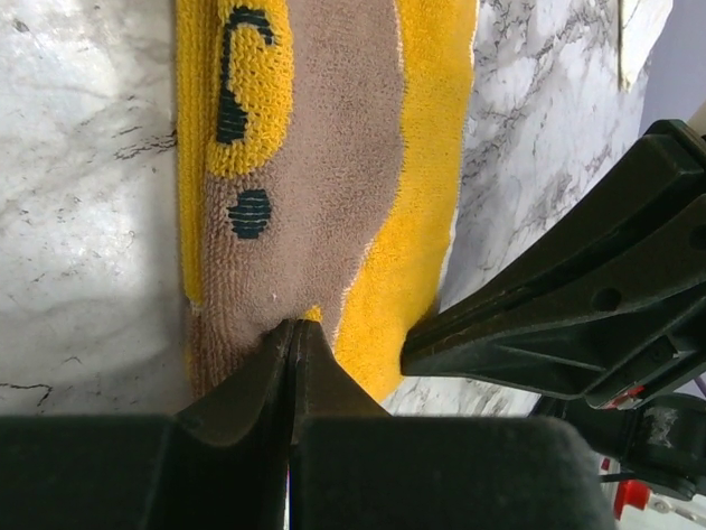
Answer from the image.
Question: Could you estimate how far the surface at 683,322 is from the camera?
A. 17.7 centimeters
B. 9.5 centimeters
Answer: A

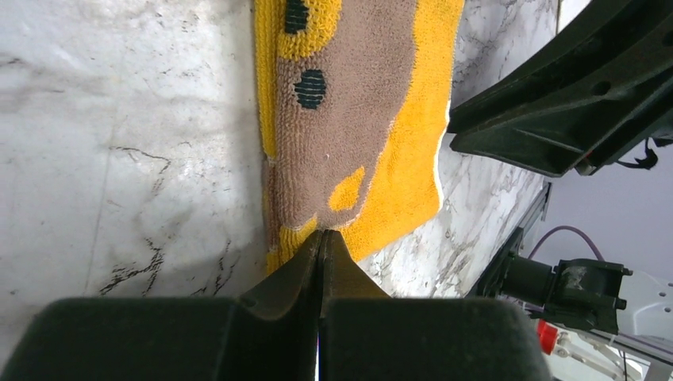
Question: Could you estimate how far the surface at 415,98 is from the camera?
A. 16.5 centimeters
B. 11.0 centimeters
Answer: A

